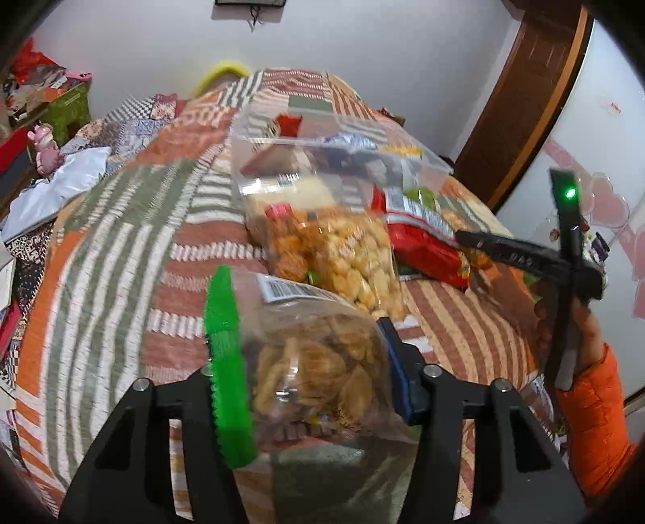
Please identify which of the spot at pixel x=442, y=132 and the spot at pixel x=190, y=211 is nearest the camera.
the spot at pixel x=190, y=211
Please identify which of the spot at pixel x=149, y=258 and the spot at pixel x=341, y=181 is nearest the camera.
the spot at pixel x=149, y=258
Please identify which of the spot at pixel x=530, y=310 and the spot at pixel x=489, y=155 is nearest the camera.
the spot at pixel x=530, y=310
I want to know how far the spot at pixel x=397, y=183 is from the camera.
277 mm
